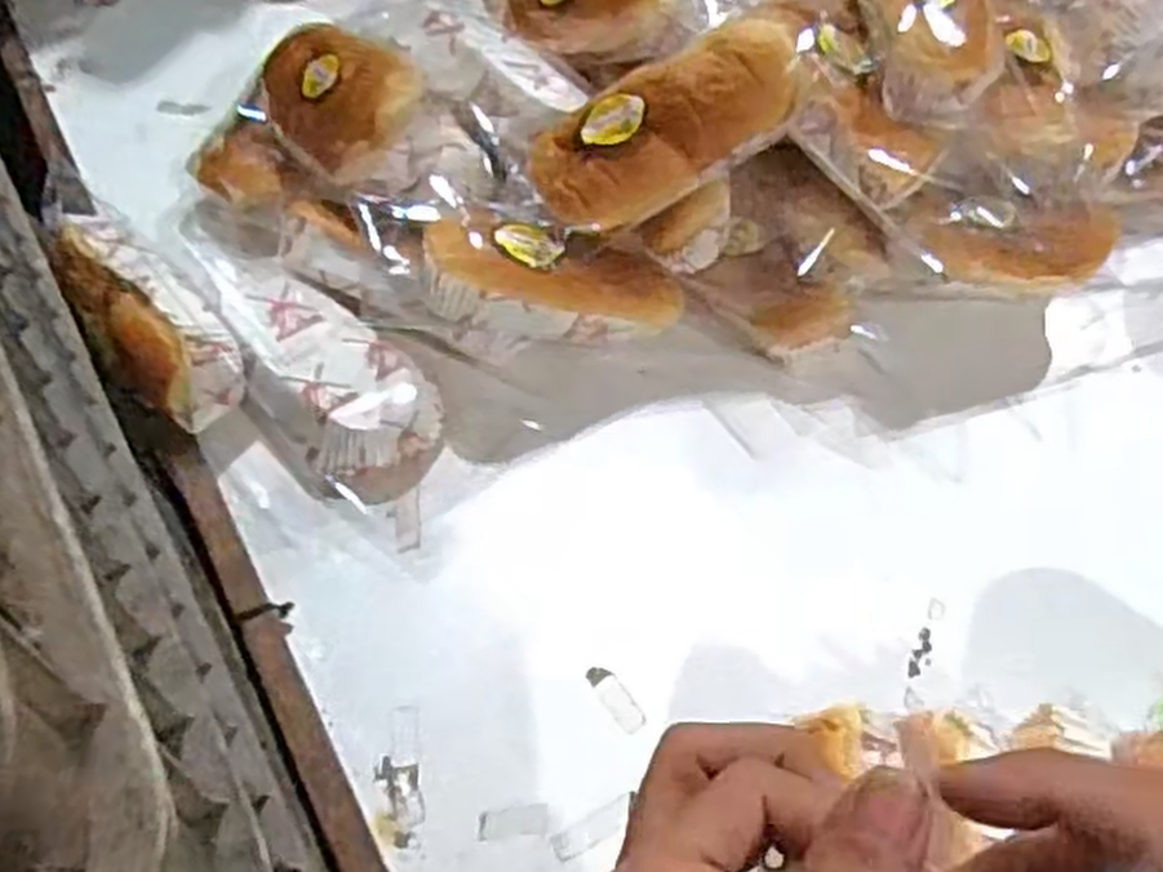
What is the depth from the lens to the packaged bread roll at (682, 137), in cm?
54.6
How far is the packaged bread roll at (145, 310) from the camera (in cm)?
55.4
